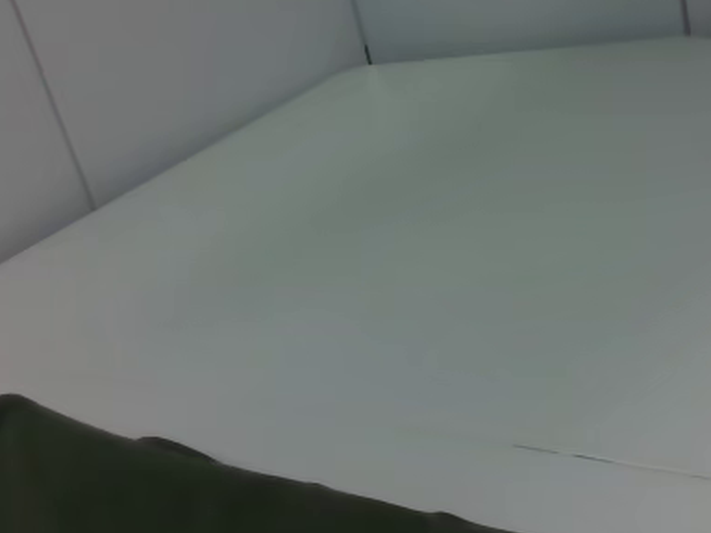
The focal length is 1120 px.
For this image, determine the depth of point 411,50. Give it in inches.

47.5 in

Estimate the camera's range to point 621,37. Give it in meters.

1.036 m

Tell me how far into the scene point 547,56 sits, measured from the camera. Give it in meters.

1.070 m

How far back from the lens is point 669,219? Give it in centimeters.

65.2 cm

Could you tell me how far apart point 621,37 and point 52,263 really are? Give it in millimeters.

548 mm

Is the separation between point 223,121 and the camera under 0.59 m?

nope

